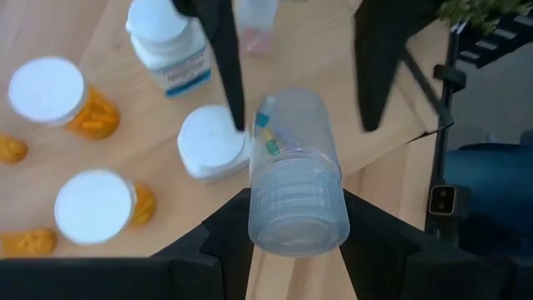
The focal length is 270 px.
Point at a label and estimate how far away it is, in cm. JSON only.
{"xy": [180, 77], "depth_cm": 21.8}
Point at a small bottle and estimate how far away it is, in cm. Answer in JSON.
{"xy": [54, 98], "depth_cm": 17.4}
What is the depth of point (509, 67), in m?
1.25
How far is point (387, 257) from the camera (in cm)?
6.3
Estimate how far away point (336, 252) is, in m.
0.39
